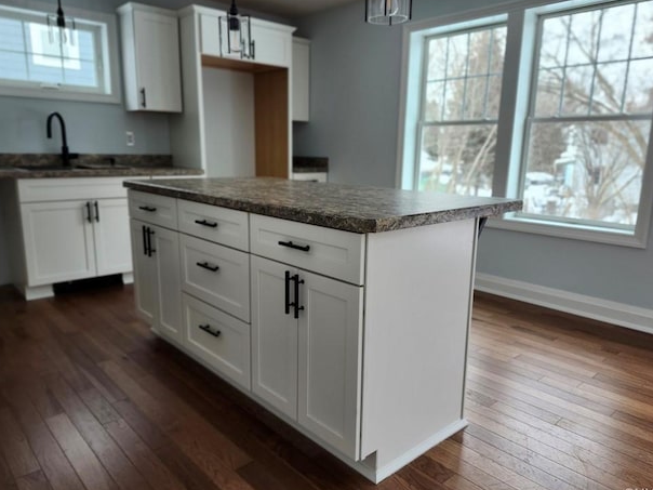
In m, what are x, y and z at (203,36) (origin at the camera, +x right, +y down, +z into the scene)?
(-1.02, -1.73, 3.95)

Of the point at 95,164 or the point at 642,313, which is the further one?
the point at 95,164

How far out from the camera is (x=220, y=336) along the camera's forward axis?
7.16 feet

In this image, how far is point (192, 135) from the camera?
166 inches

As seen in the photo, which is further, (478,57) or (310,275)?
(478,57)

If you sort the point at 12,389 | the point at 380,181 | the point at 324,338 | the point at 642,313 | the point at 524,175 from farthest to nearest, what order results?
the point at 380,181 → the point at 524,175 → the point at 642,313 → the point at 12,389 → the point at 324,338

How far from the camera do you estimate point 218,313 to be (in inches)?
84.9

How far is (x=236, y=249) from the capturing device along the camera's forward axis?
1.96 metres

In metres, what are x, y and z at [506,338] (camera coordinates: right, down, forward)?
(1.10, 0.57, 2.90)

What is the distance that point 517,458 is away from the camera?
1.77 metres

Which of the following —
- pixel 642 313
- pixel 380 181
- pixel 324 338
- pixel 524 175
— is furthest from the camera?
pixel 380 181

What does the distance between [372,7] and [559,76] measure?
6.16 feet

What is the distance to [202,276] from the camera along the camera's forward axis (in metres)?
2.24

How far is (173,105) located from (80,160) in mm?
909

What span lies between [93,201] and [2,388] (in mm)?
1732

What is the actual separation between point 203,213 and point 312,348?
2.85 ft

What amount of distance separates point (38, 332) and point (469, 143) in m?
3.43

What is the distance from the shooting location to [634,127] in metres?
3.12

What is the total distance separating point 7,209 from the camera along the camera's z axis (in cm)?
366

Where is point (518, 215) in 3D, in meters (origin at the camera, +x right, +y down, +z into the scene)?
(1.51, -0.23, 3.74)

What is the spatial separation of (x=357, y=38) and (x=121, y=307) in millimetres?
3214

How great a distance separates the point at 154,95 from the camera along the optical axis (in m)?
4.06

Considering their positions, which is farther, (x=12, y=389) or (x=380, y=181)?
(x=380, y=181)
